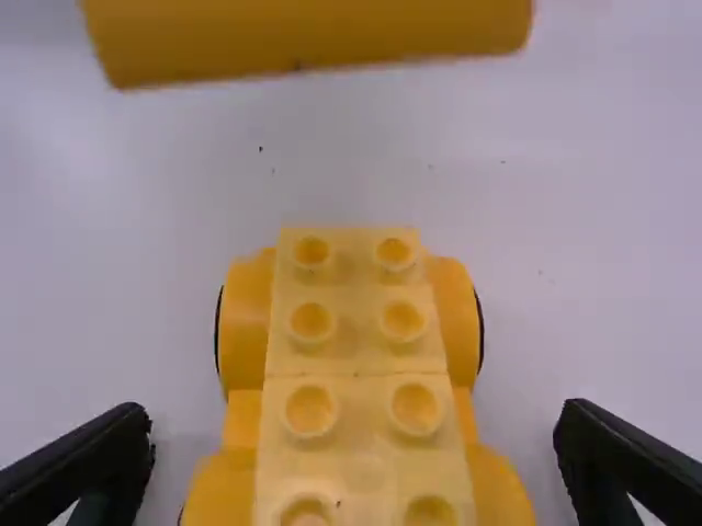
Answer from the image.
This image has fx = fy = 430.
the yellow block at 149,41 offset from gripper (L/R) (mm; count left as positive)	15
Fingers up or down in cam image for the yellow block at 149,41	up
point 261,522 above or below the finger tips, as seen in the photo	below
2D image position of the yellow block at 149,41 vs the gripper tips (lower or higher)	higher
